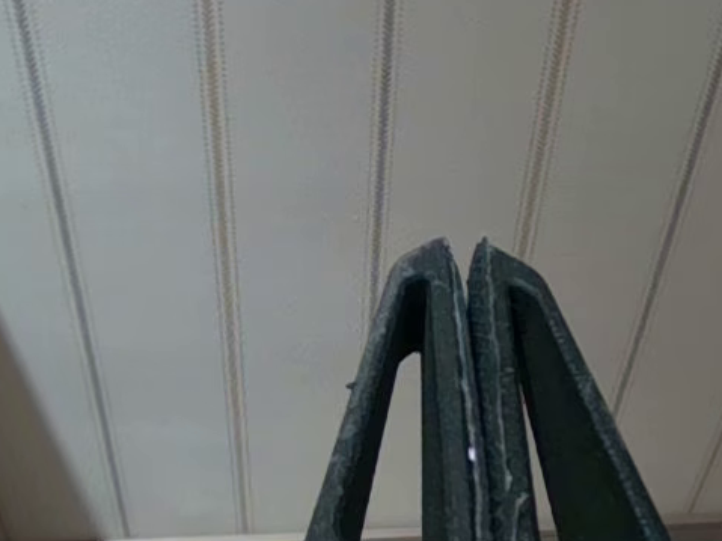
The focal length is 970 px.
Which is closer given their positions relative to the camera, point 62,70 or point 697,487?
point 62,70

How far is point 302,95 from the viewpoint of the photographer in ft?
2.26

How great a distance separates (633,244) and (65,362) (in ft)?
1.62

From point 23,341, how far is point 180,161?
0.781 ft

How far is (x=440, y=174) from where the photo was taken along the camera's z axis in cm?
73.4

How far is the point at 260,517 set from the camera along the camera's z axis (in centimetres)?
98.7

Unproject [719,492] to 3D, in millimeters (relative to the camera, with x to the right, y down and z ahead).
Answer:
(367, 227, 976)

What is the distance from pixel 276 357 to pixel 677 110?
1.272 feet

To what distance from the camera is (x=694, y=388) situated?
2.889 feet

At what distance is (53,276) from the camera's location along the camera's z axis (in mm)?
792

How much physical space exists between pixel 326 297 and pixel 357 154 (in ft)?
0.46

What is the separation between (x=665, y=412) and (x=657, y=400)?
2.1 cm

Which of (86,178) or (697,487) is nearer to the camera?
(86,178)

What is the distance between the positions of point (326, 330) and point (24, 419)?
0.989ft

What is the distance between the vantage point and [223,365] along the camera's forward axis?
854 millimetres

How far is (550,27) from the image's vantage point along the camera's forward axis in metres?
0.66

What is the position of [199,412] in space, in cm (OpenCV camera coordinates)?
(-14.8, 13.1, 89.2)

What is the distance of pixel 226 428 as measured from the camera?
904mm

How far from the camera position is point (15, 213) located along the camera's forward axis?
753 millimetres

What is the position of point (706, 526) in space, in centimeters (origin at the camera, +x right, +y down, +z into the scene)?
(36.0, 26.7, 99.3)
